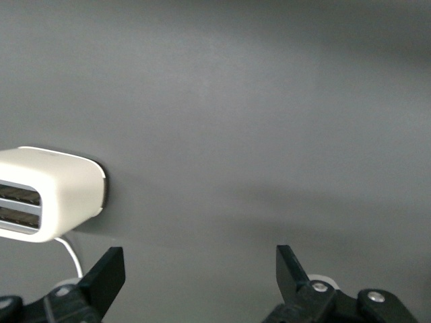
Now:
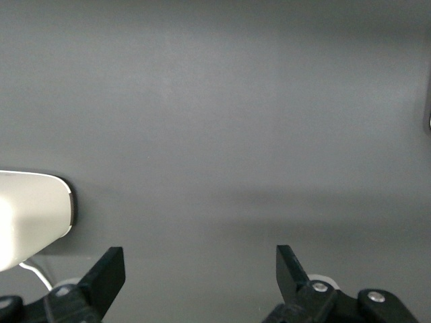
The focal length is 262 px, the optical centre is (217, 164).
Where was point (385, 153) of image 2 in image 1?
[416, 178]
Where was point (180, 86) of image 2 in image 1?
[218, 89]
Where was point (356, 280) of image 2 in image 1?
hidden
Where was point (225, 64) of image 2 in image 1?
[265, 73]
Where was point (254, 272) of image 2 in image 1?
[266, 276]
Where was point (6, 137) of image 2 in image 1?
[53, 119]
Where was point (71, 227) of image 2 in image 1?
[101, 209]
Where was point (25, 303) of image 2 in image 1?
on the gripper
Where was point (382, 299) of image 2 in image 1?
on the gripper
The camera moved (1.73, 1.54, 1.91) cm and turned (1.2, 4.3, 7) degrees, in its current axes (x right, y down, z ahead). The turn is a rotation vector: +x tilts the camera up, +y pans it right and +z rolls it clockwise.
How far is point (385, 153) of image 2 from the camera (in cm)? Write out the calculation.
In image 1: (416, 178)
Lens distortion: small
Without the rotation = (416, 178) rotated by (-1.2, -4.3, -7) degrees = (387, 161)
Disparity in y = 161 − 153 = 8 px, too small to triangulate
Depth by eye ≈ 51.3 cm
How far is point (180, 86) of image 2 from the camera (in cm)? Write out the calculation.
In image 1: (218, 89)
Lens distortion: small
Without the rotation = (218, 89) rotated by (-1.2, -4.3, -7) degrees = (190, 96)
Disparity in x = 190 − 180 = 10 px
Pixels from centre = 190 − 217 = -27 px
Depth = (focal length × move right − pixels from centre × move ahead) / disparity = (262 × 1.73 − (-27) × 1.91) / 10 = (453.26 − (-51.57)) / 10 = 504.83 / 10 = 50.5 cm
